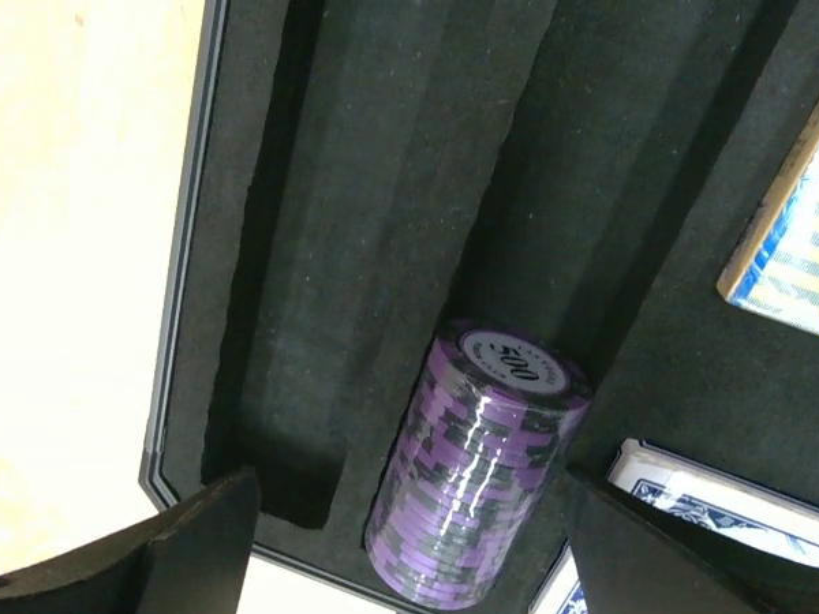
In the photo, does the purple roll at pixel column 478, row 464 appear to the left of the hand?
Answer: No.
